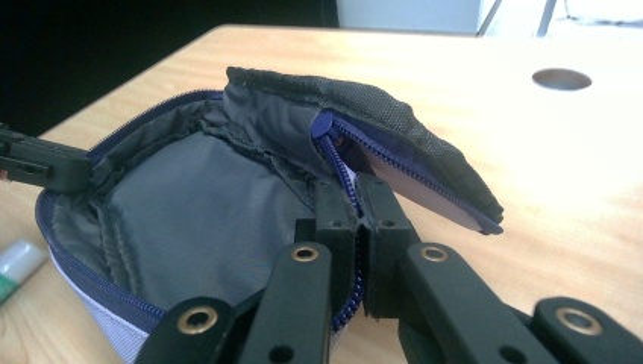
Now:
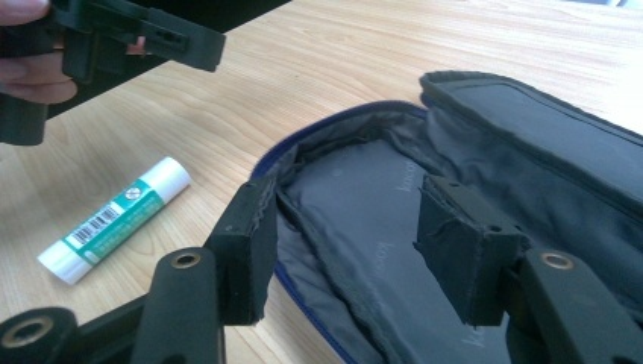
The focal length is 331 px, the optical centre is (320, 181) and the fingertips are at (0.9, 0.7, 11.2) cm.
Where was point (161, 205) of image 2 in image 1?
[13, 287]
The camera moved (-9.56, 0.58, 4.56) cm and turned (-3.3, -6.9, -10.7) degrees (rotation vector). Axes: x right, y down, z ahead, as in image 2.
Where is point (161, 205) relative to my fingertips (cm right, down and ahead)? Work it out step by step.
In image 1: (13, 287)
Lens distortion: small
Corrected for the turn = (13, 287) rotated by (3.3, 6.9, 10.7) degrees = (72, 209)
Parallax in x = 72 − 161 = -89 px
Pixels from centre = 72 − 320 = -248 px
Depth = (focal length × move right − pixels from centre × move ahead) ÷ parallax = (331 × (-9.56) − (-248) × 4.56) ÷ (-89) = (-3164.36 − (-1130.88)) ÷ (-89) = -2033.48 ÷ (-89) = 22.8 cm
Right of the camera ≈ -11.1 cm
Down from the camera ≈ 1.7 cm
Offset = (right, down, depth) − fingertips = (-11.1, 1.7, 22.8) − (0.9, 0.7, 11.2) = (-12.0, 1.0, 11.6) cm
Between the fingers? no
